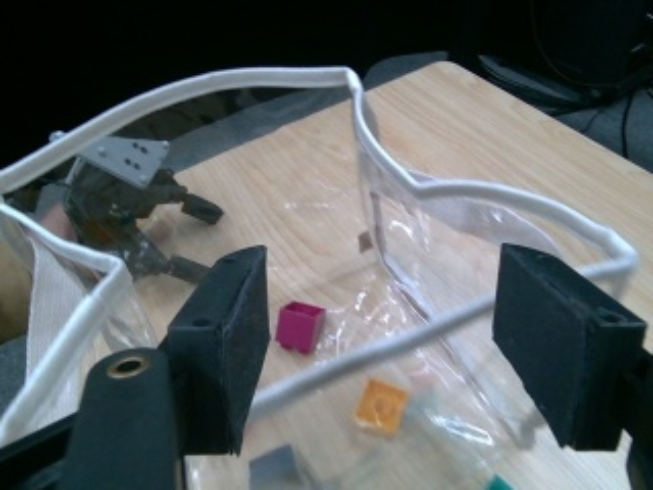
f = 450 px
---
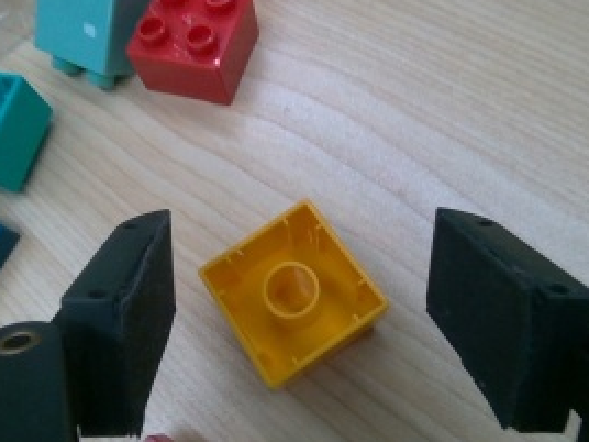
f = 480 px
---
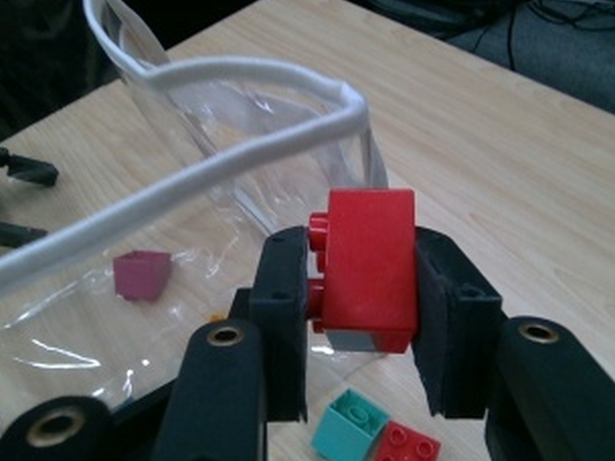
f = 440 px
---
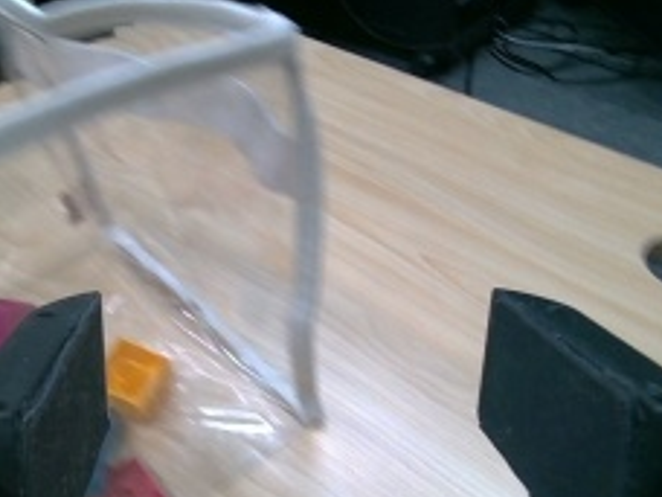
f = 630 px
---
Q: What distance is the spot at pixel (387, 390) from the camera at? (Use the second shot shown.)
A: The spot at pixel (387, 390) sits about 121 mm away.
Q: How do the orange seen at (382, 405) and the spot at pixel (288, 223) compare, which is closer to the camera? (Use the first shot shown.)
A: The orange seen at (382, 405) is closer.
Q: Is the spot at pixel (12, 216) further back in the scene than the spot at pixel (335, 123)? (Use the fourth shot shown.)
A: no
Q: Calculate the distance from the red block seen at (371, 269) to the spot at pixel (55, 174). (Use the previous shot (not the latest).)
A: roughly 423 mm
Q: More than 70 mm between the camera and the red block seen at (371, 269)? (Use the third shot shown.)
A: yes
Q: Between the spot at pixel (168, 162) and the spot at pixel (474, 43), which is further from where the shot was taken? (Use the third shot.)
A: The spot at pixel (474, 43) lies farther out.
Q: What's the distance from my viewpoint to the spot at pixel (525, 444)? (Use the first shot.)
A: I'd say 302 mm.
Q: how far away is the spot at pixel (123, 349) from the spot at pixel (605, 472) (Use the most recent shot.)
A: About 288 mm, straight-line.
